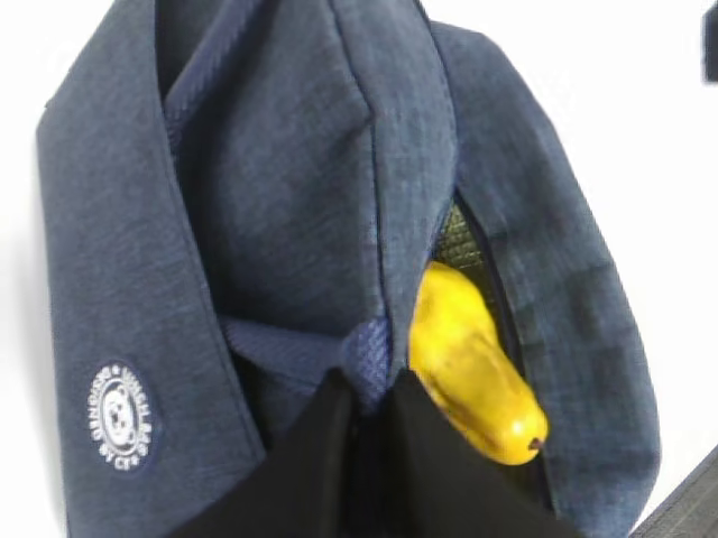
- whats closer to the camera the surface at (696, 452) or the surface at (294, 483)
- the surface at (294, 483)
